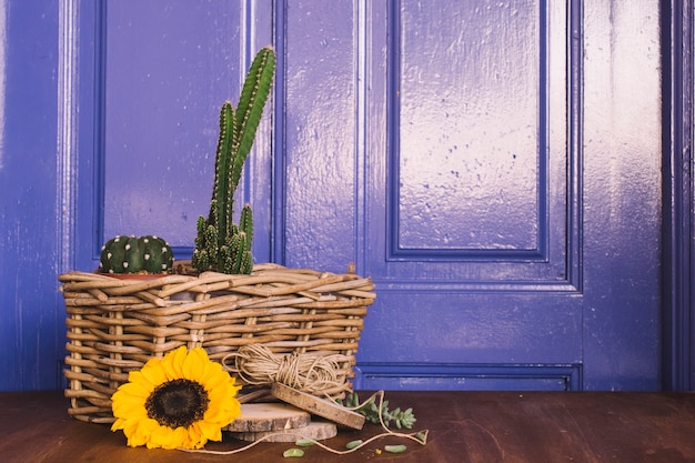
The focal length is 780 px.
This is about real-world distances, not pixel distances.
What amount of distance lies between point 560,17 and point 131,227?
36.2 inches

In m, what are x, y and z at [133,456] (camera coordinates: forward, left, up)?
(0.97, 0.26, -0.28)

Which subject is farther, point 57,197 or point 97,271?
point 57,197

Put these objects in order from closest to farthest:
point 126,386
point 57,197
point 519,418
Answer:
point 126,386 → point 519,418 → point 57,197

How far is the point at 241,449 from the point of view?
981 mm

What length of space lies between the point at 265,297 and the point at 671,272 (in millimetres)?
827

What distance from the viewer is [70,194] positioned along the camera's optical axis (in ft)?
4.96

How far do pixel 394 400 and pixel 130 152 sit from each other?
686 mm

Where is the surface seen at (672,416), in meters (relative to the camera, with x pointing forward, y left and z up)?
(1.24, -0.51, -0.29)

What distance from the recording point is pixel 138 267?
1174mm

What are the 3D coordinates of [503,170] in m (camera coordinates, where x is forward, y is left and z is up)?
(1.52, -0.30, 0.12)

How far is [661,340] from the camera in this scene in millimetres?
1500

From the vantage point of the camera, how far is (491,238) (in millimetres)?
1513

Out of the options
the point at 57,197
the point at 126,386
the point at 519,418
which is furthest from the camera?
the point at 57,197

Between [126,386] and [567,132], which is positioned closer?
[126,386]

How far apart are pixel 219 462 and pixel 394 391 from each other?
590 mm

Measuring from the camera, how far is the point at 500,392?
4.83 feet

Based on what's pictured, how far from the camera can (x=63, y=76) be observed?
4.96 ft

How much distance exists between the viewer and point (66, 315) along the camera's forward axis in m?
1.48

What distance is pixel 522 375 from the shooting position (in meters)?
1.50

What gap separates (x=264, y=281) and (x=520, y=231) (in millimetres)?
623

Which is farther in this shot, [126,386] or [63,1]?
[63,1]

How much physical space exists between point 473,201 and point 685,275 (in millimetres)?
415
